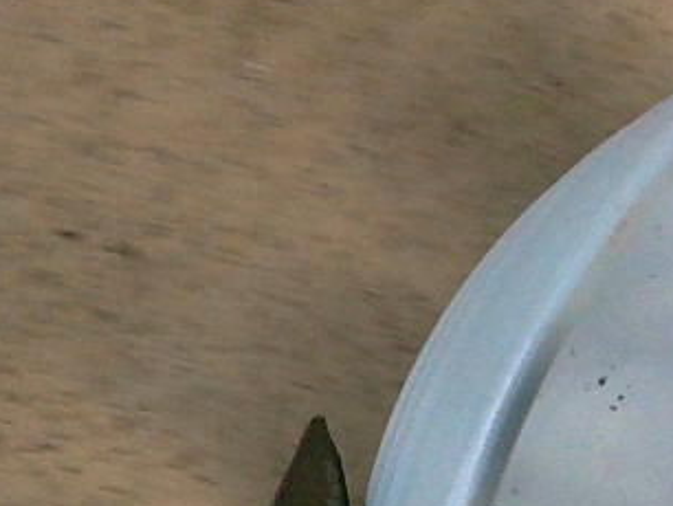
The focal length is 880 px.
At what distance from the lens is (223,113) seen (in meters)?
0.172

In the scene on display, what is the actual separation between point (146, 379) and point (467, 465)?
0.328 ft

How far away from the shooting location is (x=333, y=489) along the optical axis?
3.32 inches

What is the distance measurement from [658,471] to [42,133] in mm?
117

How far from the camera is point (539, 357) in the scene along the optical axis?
0.069 meters

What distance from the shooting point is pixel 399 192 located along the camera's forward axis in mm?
185

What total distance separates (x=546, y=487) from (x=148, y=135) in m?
0.095

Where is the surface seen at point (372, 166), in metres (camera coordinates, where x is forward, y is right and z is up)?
(0.184, 0.007, 0.018)

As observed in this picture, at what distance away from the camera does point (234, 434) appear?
0.532ft

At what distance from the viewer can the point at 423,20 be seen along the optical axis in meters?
0.195

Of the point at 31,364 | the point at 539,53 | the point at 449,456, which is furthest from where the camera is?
the point at 539,53

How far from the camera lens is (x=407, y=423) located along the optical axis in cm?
8.3

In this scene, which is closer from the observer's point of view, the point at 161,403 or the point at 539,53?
the point at 161,403

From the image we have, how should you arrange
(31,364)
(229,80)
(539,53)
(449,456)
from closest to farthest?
1. (449,456)
2. (31,364)
3. (229,80)
4. (539,53)

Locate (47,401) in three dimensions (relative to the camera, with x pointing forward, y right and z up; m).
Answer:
(0.150, -0.051, -0.026)

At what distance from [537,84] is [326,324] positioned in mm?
77

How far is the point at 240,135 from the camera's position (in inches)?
6.81

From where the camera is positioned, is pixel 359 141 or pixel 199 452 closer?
pixel 199 452

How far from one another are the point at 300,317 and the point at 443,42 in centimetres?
7.1

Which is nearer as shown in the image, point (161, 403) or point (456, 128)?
point (161, 403)

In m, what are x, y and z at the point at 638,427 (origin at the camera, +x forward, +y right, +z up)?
(0.131, 0.044, -0.026)

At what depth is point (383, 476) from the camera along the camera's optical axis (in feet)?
0.267

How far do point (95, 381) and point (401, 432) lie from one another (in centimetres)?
8.6
